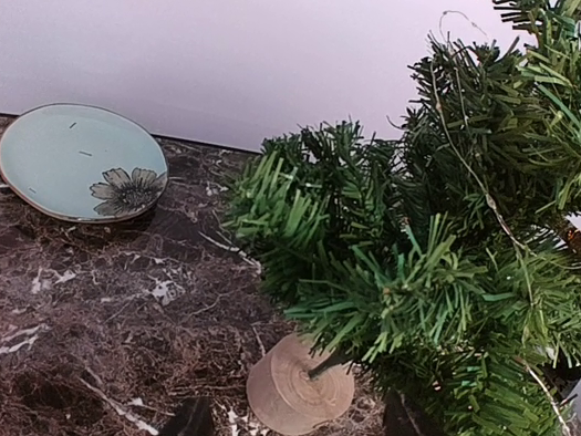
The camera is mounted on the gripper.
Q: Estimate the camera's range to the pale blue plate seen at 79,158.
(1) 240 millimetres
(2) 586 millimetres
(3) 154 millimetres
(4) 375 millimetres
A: (4)
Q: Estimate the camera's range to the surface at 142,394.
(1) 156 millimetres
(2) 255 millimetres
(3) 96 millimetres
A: (2)
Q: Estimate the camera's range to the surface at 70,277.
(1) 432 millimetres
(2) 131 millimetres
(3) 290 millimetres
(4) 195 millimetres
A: (3)
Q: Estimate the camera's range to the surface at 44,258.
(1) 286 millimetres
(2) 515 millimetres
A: (1)
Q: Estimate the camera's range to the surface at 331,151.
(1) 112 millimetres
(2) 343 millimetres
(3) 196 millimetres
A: (3)
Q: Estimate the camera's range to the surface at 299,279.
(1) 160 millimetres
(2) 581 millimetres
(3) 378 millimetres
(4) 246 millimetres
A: (1)
